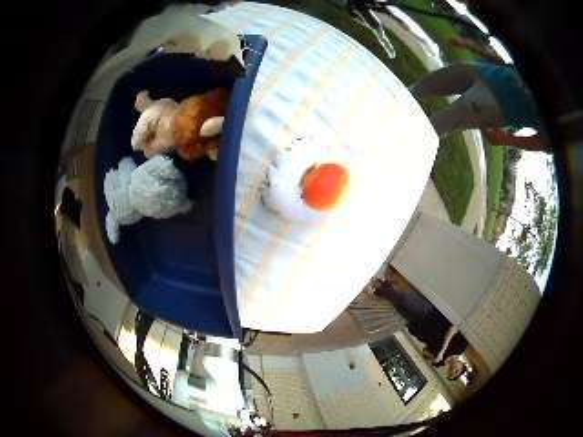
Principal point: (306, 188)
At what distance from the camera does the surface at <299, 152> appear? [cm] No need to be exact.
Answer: 14 cm
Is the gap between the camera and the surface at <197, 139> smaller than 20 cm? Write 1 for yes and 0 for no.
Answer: 1
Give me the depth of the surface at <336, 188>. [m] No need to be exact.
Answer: 0.15 m
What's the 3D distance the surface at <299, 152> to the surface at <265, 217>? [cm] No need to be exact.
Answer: 12 cm
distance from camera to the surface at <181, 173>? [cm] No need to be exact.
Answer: 13 cm
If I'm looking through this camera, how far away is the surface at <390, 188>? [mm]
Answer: 252 mm
